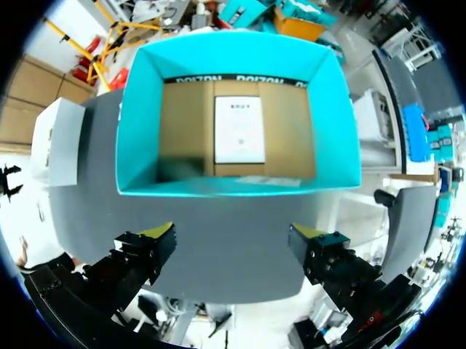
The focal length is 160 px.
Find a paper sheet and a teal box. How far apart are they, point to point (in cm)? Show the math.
Paper sheet: pixel (239, 129), depth: about 34.7 cm
Teal box: pixel (233, 62), depth: about 28.0 cm
Difference across the image: about 14.3 cm
Depth difference = 34.7 - 28.0 = 6.7 cm
Straight-line distance = sqrt(difference across the image^2 + depth difference^2) = sqrt(14.3^2 + 6.7^2) = 15.8 cm
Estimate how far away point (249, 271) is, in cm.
35.3
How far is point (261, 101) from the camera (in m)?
0.34
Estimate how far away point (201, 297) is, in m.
0.35
